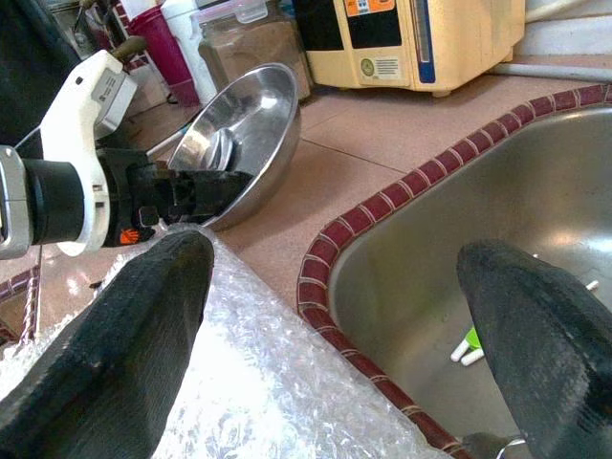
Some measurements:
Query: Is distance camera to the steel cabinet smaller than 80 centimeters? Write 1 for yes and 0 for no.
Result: I don't see a steel cabinet.
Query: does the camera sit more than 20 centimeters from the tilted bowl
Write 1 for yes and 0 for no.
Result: 1
